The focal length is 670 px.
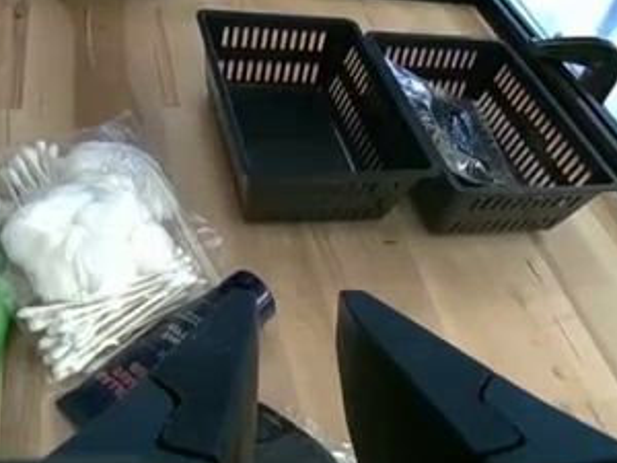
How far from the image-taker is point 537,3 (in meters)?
2.816

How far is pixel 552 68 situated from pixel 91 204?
16.31 inches

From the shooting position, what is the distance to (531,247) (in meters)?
0.429

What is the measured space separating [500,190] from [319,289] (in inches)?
4.57

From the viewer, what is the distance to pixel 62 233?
294 millimetres

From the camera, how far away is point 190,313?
30.6 centimetres

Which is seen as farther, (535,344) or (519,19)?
(519,19)

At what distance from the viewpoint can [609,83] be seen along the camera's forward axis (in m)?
0.586

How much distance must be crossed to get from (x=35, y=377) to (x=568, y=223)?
34.1 centimetres

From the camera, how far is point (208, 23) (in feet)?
1.393

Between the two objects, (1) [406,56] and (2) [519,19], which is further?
(2) [519,19]

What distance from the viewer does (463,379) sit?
0.075m

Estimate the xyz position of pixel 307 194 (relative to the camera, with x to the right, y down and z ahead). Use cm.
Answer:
(-0.1, -2.1, 37.0)

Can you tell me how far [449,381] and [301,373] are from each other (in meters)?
0.254

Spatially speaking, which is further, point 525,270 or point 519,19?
point 519,19

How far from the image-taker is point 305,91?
0.478 meters

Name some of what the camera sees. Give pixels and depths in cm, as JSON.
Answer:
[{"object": "crinkly packet", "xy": [461, 128], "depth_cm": 44.5}]

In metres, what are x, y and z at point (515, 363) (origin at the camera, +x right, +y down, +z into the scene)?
(0.107, 0.068, 0.364)
